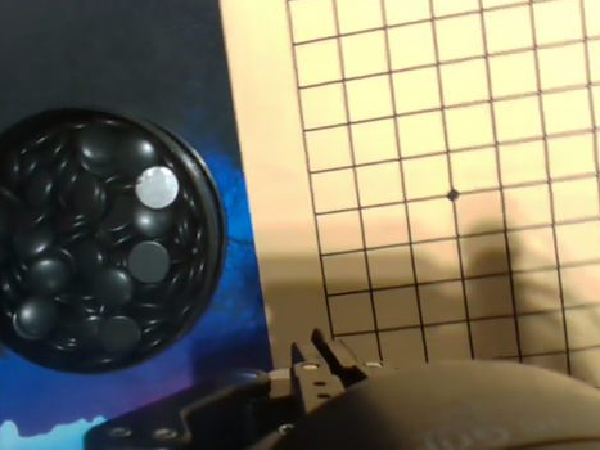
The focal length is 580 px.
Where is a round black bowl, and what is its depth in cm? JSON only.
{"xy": [90, 233], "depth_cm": 28.8}
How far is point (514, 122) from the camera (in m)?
0.296
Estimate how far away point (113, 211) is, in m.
0.284
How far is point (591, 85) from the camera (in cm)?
29.0
